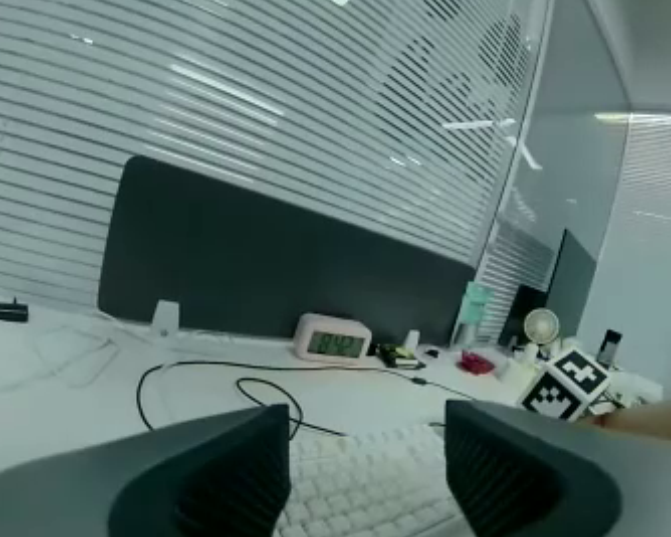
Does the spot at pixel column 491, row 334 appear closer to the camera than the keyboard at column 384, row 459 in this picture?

No.

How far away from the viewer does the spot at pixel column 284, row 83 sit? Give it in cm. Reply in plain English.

Measured from the camera, the spot at pixel column 284, row 83 is 48.7 cm away.

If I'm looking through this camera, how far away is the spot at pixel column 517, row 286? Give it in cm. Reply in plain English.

The spot at pixel column 517, row 286 appears at a camera distance of 100.2 cm.

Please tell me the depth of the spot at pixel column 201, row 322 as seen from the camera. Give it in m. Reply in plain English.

The range from the camera to the spot at pixel column 201, row 322 is 0.482 m.

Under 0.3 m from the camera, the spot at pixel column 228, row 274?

No.

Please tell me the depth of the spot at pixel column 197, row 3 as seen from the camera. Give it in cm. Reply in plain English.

Relative to the camera, the spot at pixel column 197, row 3 sits at a depth of 37.8 cm.

